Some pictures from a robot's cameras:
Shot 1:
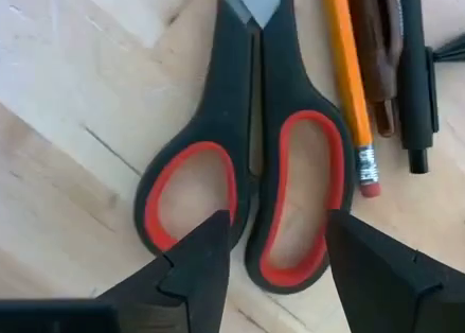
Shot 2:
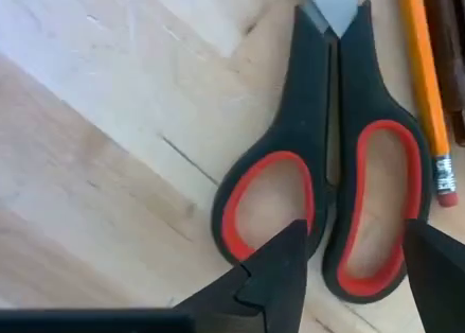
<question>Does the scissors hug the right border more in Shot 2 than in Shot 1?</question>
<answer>Yes.</answer>
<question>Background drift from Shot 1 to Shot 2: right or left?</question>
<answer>Right.</answer>
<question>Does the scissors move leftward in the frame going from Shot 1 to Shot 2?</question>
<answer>No.</answer>
